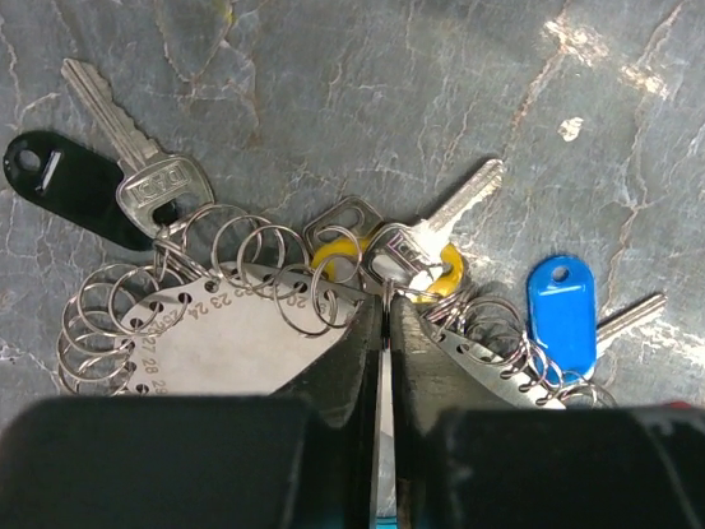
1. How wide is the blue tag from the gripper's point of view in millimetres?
23
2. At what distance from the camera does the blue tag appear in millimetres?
167
